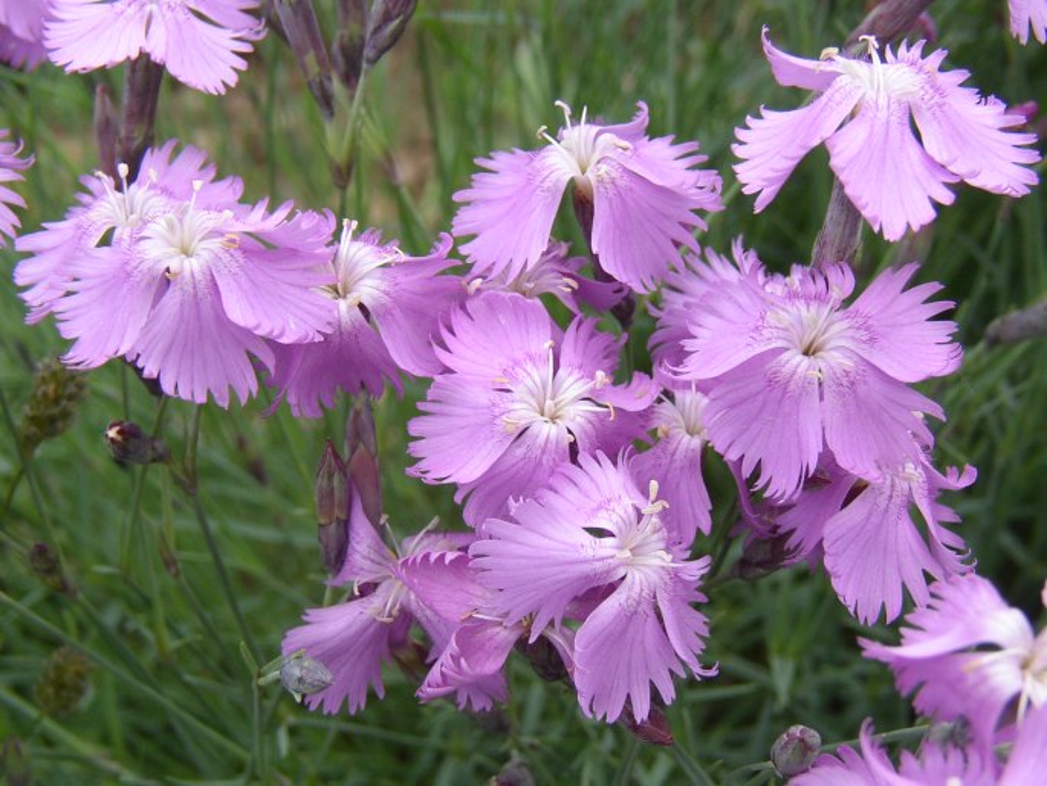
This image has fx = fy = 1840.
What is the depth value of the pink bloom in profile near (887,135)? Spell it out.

eight inches

